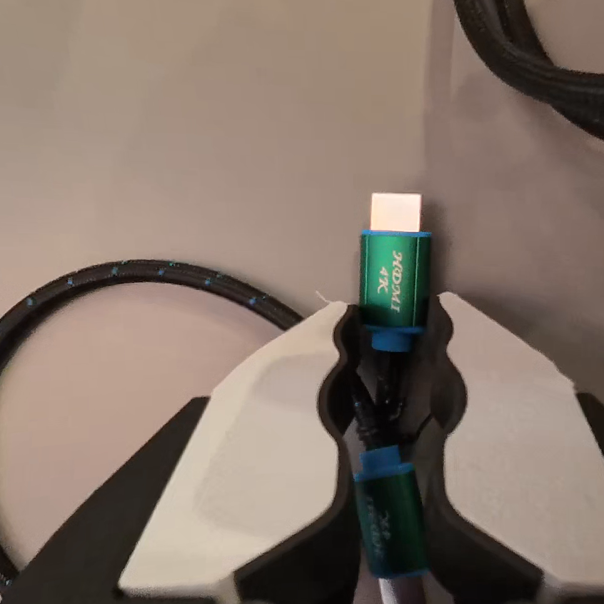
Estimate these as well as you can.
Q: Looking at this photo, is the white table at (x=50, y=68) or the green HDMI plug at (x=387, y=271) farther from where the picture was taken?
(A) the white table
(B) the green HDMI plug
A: A
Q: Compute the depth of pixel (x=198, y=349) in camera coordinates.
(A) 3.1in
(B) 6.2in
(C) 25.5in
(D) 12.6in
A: B
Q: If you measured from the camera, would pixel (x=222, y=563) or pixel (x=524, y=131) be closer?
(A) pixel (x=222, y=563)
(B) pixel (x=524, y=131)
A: A
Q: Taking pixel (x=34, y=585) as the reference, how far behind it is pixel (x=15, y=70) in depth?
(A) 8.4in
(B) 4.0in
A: B
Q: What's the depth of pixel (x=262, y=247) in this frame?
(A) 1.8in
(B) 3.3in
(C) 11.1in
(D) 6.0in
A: D
